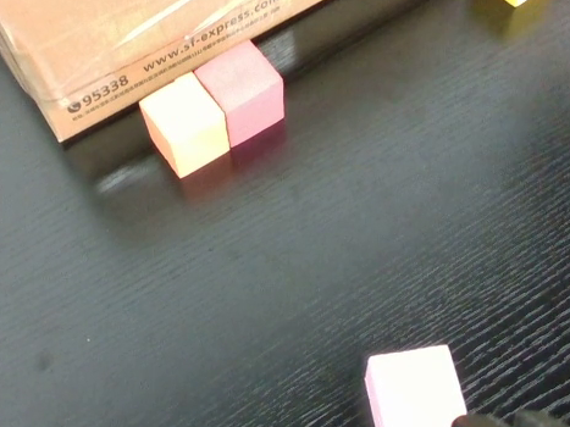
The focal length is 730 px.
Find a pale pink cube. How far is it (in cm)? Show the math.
Pixel: (413, 395)
Endpoints: (366, 404), (461, 388)
Span in the image = √((461 - 366)² + (404 - 388)²) = 96 px
True span ≈ 4.8 cm
Depth = focal length × true span / span in the image = 730 × 4.8 / 96 = 36.5 cm
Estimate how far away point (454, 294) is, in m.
0.383
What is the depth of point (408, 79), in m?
0.448
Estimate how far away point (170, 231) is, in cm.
42.1
